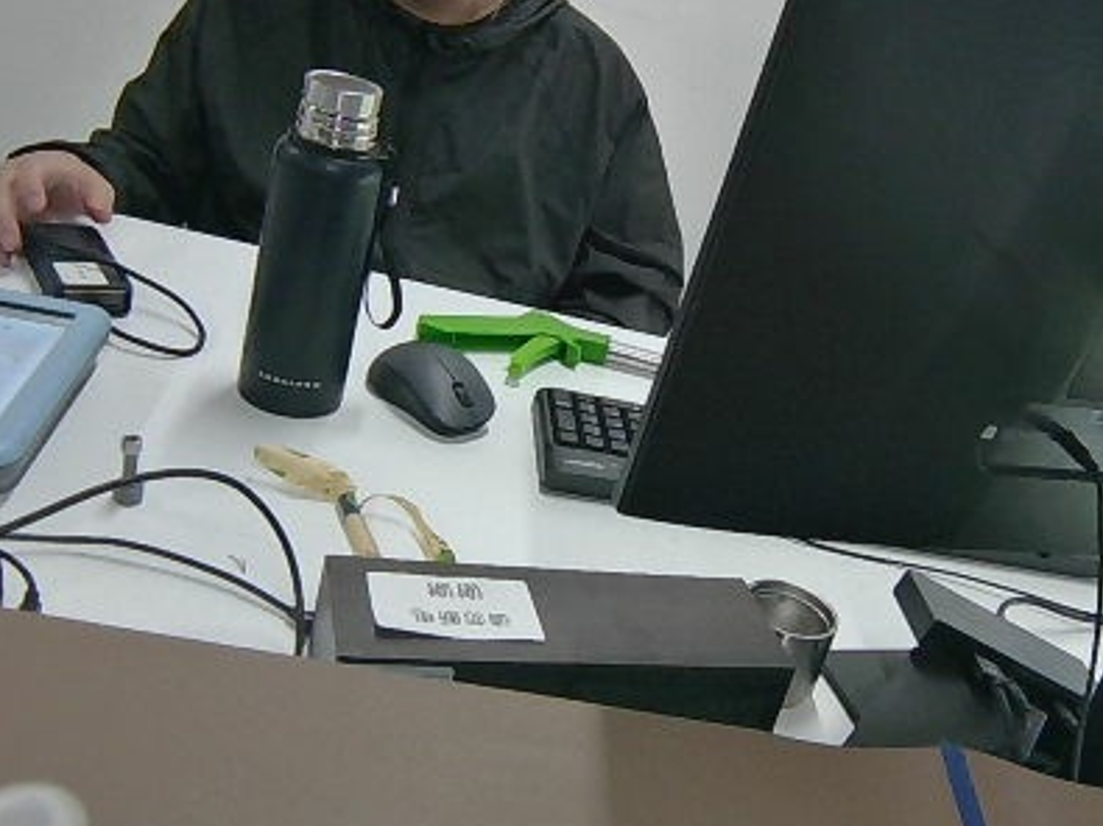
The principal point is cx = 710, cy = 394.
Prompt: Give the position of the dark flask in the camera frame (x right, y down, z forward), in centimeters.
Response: (-24.9, -10.5, 82.4)

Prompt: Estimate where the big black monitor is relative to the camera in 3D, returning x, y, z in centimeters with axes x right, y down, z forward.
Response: (14.7, -11.9, 55.7)

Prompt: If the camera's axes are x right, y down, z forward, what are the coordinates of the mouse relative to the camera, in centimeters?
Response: (-20.5, -1.2, 92.4)

